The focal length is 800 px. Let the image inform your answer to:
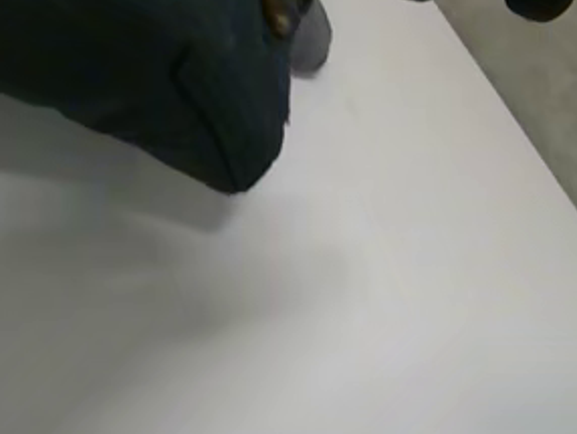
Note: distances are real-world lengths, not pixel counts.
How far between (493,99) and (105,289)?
0.450m

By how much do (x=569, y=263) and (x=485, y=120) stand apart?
0.372 feet

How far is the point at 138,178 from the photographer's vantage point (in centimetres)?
25.8

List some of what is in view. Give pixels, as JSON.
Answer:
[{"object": "little button", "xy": [281, 19]}]

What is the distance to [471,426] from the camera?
322 millimetres

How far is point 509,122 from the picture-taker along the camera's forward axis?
0.608 m

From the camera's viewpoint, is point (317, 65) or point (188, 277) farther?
point (317, 65)

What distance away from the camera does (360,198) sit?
35.8cm

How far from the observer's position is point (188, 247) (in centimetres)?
25.8

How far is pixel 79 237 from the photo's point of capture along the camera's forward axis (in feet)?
0.745

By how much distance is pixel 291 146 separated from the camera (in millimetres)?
338

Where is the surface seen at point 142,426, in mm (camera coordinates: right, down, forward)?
(-38, 54, 208)

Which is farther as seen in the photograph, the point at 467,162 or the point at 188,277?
the point at 467,162

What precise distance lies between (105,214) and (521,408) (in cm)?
21.4

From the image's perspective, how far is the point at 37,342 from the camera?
0.198 meters

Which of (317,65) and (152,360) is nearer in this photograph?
(152,360)

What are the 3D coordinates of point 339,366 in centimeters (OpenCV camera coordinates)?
(1.7, 5.1, 28.2)
